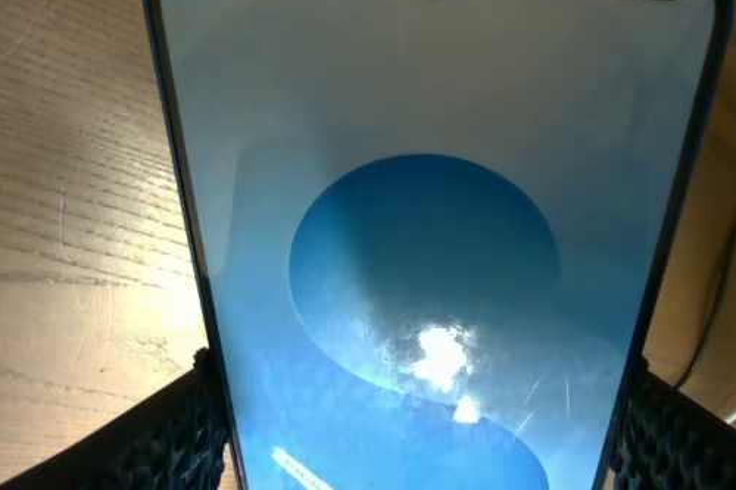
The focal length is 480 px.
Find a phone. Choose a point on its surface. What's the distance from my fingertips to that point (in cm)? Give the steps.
Where the fingertips would meet: pixel (420, 395), depth ≈ 9.5 cm
Phone: pixel (436, 115), depth ≈ 6.9 cm
Ahead = object depth - fingertip depth = 6.9 - 9.5 = -2.6 cm
Right of the fingertips ≈ 0.3 cm
Down from the fingertips ≈ -5.0 cm
Total distance = sqrt(ahead^2 + right^2 + down^2) = sqrt((-2.6)^2 + 0.3^2 + (-5.0)^2) = 5.6 cm
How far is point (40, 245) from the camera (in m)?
0.21
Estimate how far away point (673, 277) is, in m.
0.34
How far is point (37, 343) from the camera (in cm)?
23.0
